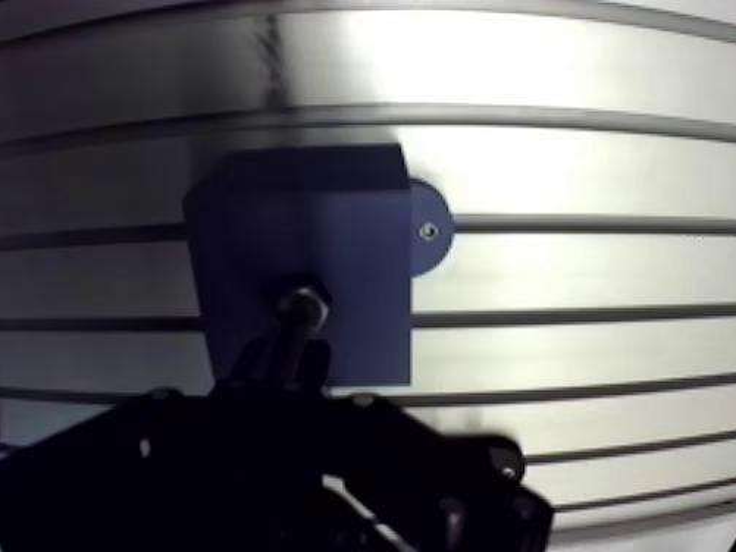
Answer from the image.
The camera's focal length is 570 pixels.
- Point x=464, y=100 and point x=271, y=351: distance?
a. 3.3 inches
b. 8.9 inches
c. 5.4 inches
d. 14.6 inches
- c.
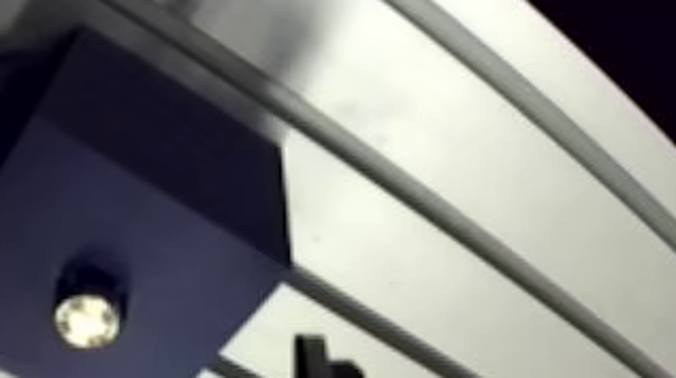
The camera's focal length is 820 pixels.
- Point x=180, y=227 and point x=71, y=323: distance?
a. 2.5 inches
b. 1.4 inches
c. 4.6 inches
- b.
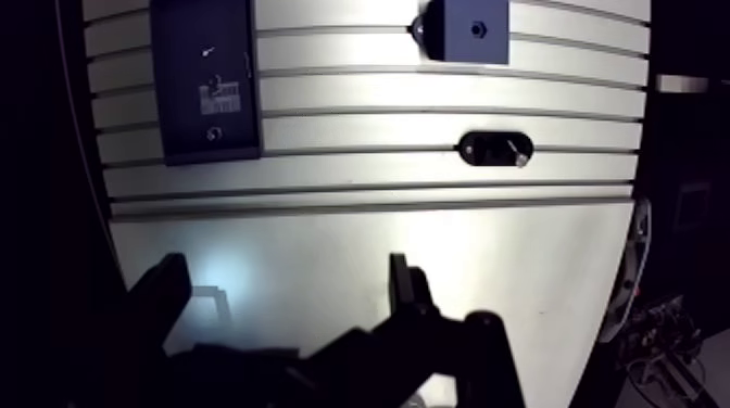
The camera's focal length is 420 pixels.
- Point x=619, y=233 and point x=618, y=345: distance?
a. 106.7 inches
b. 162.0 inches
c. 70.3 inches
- c.
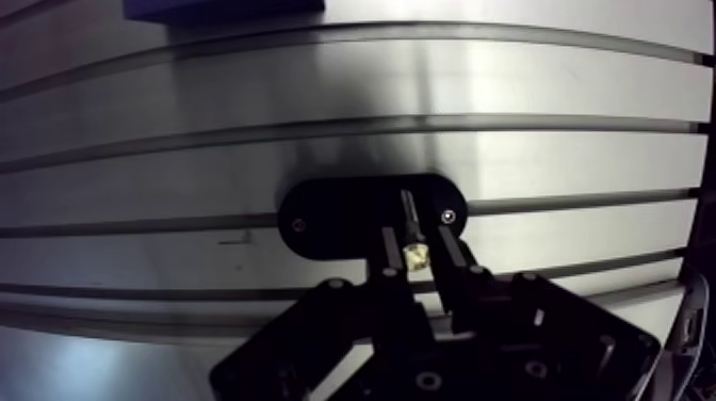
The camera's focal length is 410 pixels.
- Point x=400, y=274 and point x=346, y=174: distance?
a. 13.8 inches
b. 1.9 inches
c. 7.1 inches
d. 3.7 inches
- d.
